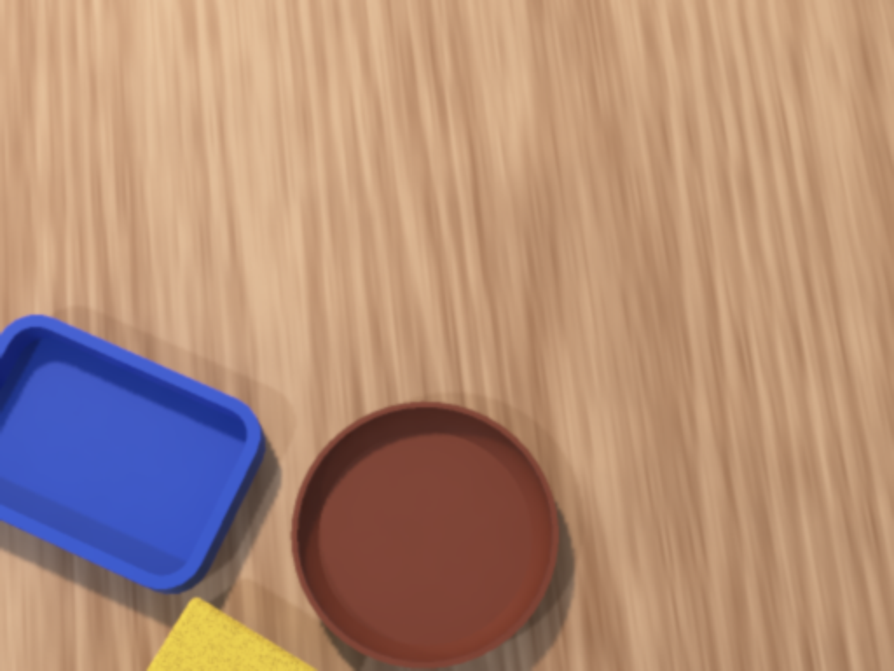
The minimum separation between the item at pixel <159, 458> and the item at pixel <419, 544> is 22 millimeters.
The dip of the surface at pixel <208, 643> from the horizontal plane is 0 degrees.
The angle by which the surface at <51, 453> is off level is 0 degrees.
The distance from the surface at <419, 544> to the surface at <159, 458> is 115 millimeters.
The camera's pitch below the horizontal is 74 degrees.
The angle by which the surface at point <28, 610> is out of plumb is 90 degrees.
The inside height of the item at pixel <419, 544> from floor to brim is 13 millimeters.
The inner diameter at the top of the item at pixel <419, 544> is 103 millimeters.
